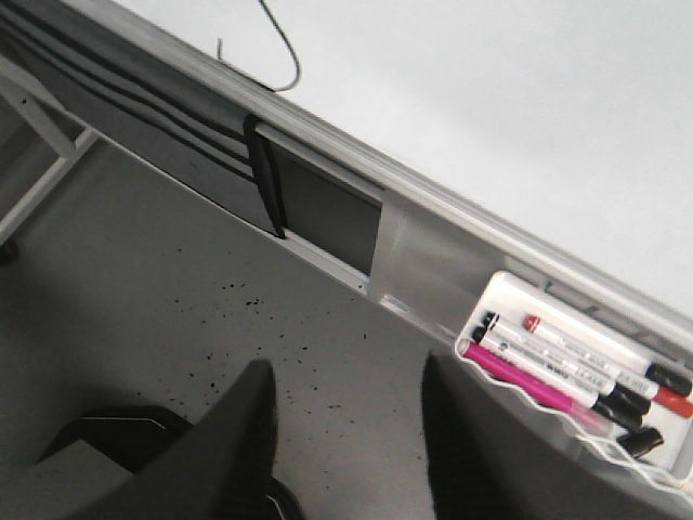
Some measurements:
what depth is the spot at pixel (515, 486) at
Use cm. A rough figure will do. around 7 cm
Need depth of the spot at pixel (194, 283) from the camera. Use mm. around 1140 mm
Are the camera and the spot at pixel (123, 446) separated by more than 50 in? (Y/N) N
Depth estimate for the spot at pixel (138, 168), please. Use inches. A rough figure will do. around 48 in
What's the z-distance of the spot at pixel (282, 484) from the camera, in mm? around 1003 mm
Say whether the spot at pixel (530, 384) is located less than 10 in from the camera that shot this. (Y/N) N
